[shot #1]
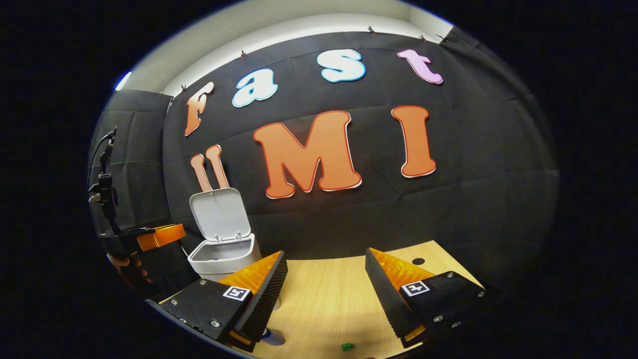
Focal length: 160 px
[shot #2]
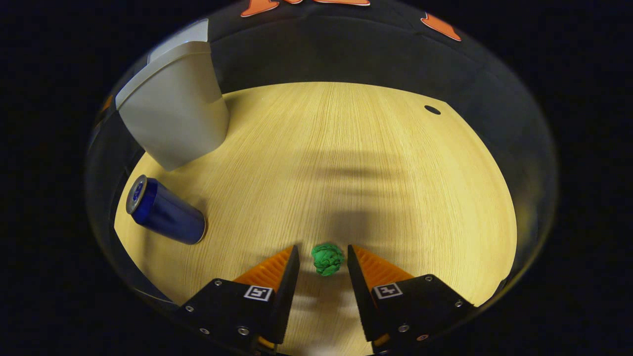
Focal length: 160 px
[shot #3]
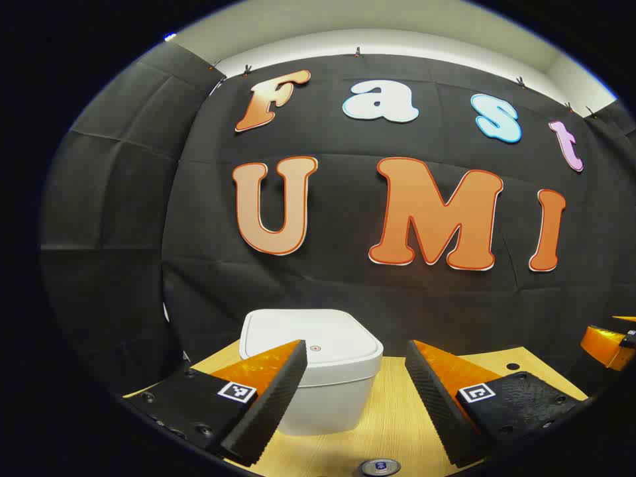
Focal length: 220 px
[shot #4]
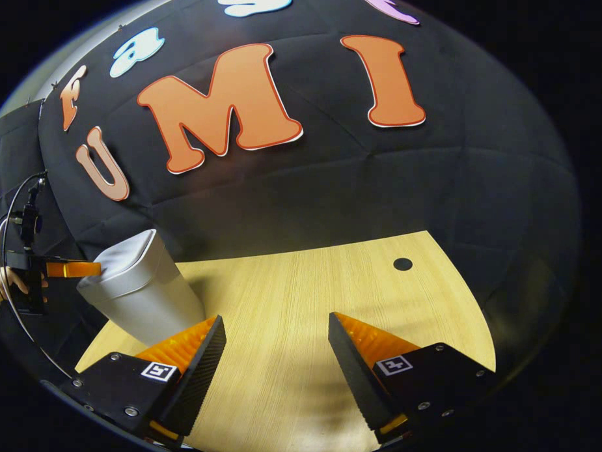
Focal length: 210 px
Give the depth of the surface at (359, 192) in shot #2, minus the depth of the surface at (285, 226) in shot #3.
-455 millimetres
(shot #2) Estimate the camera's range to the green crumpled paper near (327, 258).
124 millimetres
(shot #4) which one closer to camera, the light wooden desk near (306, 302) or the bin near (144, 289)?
The bin
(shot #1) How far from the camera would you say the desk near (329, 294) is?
424 millimetres
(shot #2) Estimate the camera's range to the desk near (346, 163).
200 millimetres
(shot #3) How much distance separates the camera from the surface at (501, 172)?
421 millimetres
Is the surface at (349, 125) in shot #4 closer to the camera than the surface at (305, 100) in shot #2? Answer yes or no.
No
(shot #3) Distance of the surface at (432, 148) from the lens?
484 millimetres
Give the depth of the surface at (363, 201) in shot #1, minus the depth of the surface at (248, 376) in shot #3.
463 millimetres
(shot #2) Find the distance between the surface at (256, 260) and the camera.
134 millimetres
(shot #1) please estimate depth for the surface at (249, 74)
518 millimetres
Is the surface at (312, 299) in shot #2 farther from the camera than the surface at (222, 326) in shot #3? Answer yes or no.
No
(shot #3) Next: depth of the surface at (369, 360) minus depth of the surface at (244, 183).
-423 millimetres
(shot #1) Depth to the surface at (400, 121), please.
459 millimetres
